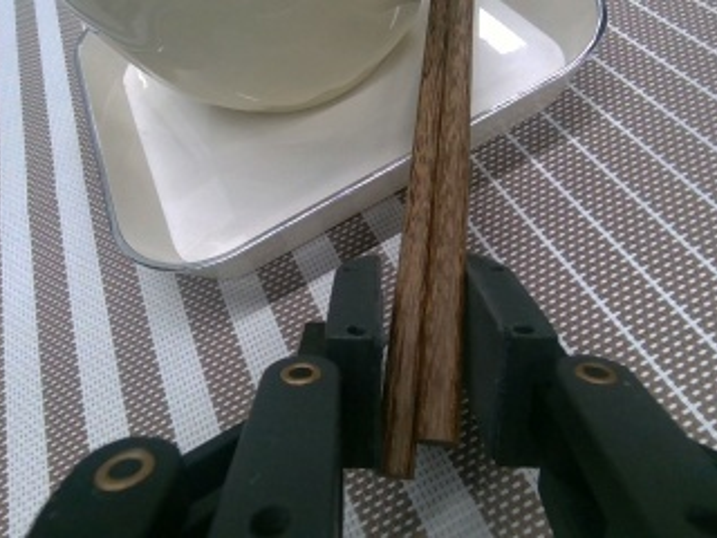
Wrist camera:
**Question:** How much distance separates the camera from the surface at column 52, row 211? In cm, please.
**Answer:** Around 17.5 cm

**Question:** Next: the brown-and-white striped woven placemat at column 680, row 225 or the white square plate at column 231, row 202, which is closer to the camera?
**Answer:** The brown-and-white striped woven placemat

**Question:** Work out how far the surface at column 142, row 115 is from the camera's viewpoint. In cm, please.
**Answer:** Around 18.4 cm

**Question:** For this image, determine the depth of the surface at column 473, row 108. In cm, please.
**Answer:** Around 14.6 cm

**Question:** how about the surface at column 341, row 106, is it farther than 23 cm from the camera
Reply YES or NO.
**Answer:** NO

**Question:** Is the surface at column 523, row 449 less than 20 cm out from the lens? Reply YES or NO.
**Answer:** YES

